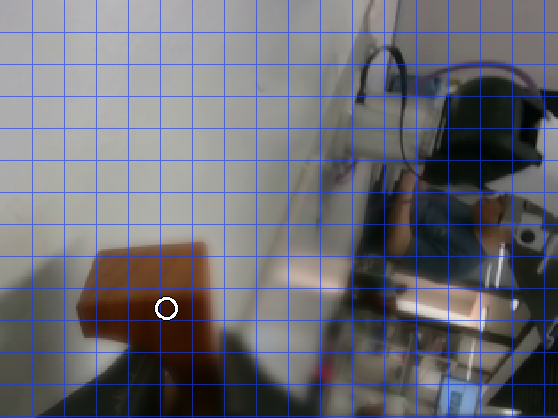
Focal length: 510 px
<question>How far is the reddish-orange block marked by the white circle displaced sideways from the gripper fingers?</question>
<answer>left 0.4 cm</answer>
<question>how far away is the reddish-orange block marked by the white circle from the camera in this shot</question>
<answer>11.2 cm</answer>
